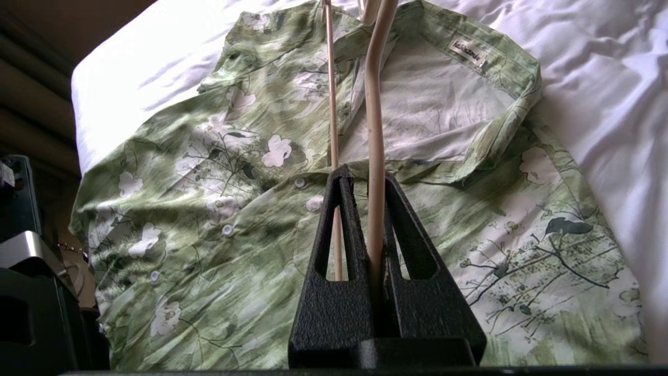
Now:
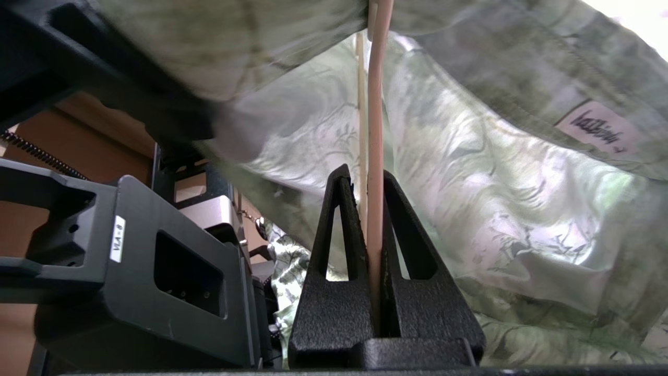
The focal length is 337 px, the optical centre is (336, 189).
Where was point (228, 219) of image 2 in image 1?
[38, 253]
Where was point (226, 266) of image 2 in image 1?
[34, 295]
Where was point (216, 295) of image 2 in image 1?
[22, 326]
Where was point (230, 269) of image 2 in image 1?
[41, 297]
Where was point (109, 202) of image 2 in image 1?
out of view
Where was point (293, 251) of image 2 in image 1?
[106, 256]
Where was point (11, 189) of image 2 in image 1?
out of view
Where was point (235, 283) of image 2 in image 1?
[50, 310]
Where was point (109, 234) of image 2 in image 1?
out of view
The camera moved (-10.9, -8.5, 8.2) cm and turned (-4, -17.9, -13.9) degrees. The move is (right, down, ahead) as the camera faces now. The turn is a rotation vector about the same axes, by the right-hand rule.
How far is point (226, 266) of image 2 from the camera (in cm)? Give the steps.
Same point in image 1: (34, 295)
Lens distortion: small
Corrected for the turn = (34, 295) rotated by (4, 17.9, 13.9) degrees = (178, 203)
Shift in y = 203 - 266 = -63 px
Pixels from centre = 203 - 189 = 14 px
Depth = (focal length * move down - pixels from centre * move ahead) / shift = (337 * (-8.5) - 14 * 8.2) / (-63) = (-2864.5 - 114.8) / (-63) = -2979.3 / (-63) = 47.3 cm
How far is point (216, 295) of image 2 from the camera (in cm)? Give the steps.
Same point in image 1: (22, 326)
Lens distortion: small
Corrected for the turn = (22, 326) rotated by (4, 17.9, 13.9) degrees = (166, 224)
Shift in y = 224 - 295 = -71 px
Pixels from centre = 224 - 189 = 35 px
Depth = (focal length * move down - pixels from centre * move ahead) / shift = (337 * (-8.5) - 35 * 8.2) / (-71) = (-2864.5 - 287) / (-71) = -3151.5 / (-71) = 44.4 cm
